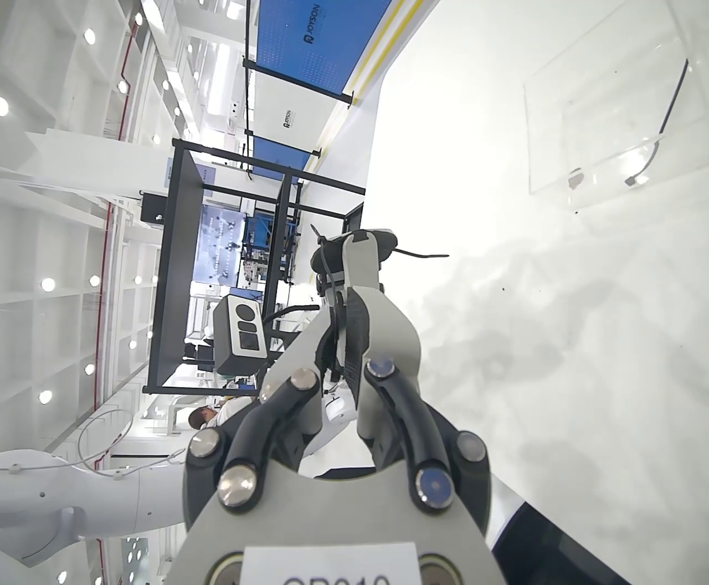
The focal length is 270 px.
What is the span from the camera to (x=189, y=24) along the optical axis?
3.461 meters

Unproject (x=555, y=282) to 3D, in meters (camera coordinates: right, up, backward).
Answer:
(0.163, 0.012, -0.195)

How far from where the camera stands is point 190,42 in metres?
3.936

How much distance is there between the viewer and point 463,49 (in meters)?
0.318

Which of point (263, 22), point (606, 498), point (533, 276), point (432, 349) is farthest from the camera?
point (263, 22)

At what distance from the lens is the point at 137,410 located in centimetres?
433.0

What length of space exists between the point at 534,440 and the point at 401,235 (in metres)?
0.307

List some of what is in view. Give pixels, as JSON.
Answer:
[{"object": "clear tray", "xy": [554, 138]}, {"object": "zip tie", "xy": [426, 256]}]

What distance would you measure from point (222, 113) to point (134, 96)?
1538 millimetres

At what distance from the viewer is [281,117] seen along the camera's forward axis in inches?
122.27

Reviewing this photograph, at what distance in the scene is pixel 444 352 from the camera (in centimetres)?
30.1

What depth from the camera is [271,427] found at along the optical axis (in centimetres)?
7.1

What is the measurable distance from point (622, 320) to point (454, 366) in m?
0.155

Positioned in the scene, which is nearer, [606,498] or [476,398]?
[606,498]

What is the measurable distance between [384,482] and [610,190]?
230 mm

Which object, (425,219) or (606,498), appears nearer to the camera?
(606,498)

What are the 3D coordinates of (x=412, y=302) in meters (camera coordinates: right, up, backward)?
(0.096, -0.009, -0.369)

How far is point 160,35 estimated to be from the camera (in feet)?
10.896
